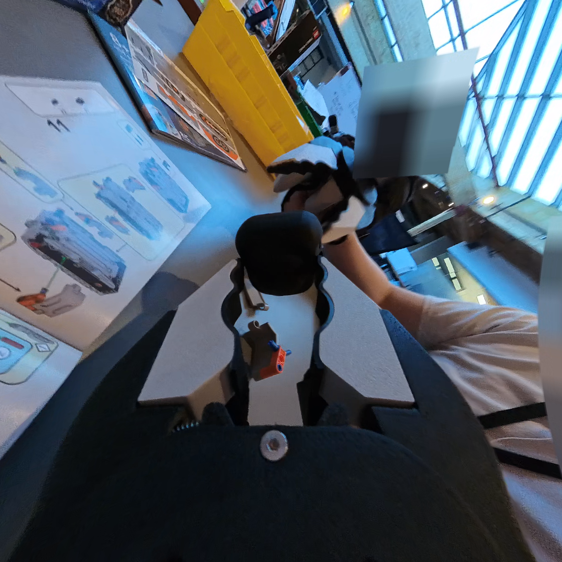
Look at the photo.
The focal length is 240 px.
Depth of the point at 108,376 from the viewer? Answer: About 7 cm.
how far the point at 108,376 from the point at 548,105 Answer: About 753 cm.
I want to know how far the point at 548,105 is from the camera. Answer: About 446 cm.
